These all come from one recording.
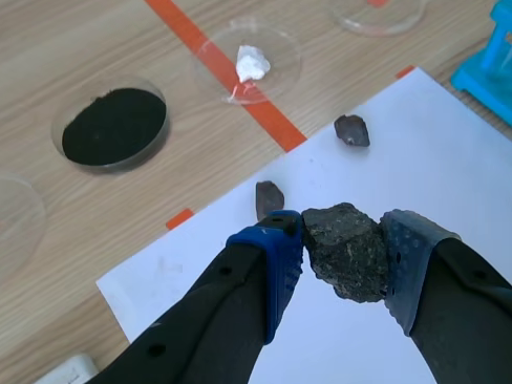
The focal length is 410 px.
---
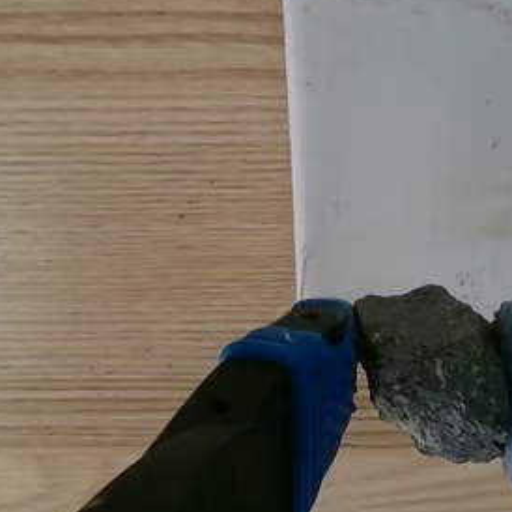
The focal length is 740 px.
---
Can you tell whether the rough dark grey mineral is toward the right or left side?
right
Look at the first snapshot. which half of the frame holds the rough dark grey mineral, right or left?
right
